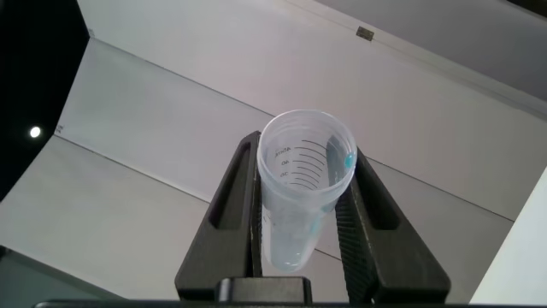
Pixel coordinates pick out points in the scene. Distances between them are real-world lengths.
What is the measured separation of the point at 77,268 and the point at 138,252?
26.7cm

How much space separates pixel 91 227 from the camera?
1.139m

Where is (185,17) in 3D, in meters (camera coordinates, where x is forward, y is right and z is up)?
(0.873, -0.264, 0.430)

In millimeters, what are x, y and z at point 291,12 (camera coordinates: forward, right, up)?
(732, 61, 374)

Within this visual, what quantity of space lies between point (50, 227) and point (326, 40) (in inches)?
51.00

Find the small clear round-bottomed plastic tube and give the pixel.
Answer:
[304, 185]

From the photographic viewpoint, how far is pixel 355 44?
72.9 cm

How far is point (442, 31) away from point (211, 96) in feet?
2.735

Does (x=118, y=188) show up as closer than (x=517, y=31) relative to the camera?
No

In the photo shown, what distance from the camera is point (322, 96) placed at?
89.5 cm

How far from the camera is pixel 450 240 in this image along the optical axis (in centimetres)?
101.5

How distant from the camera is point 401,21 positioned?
2.908 ft

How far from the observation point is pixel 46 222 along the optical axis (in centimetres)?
114.8

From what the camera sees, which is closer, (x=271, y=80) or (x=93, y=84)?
(x=271, y=80)

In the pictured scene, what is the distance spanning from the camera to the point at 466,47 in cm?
87.9

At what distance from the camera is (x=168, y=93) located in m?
1.120

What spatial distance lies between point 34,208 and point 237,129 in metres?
0.925
